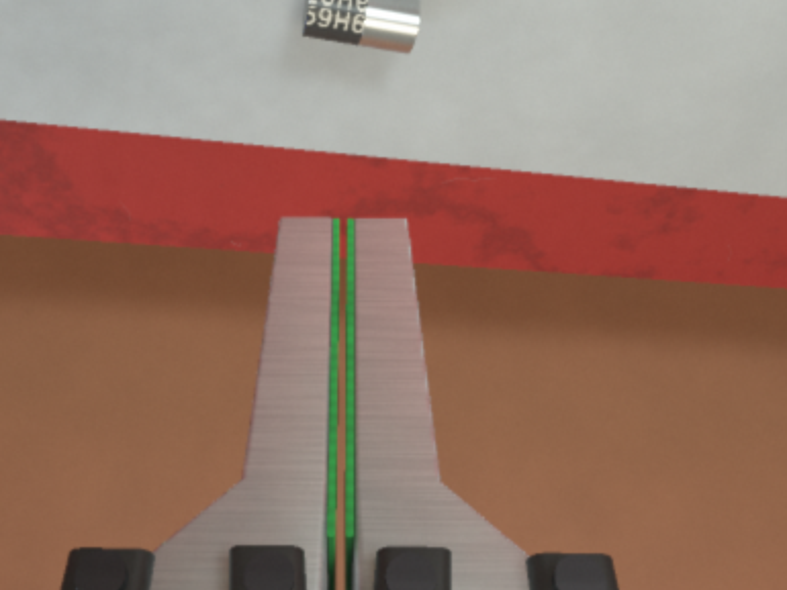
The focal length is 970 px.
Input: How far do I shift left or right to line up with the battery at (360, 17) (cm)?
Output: right by 0.6 cm
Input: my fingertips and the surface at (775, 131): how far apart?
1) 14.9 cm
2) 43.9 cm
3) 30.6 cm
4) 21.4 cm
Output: 2
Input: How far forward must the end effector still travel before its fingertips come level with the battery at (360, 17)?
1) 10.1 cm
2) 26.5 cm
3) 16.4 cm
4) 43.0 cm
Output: 2
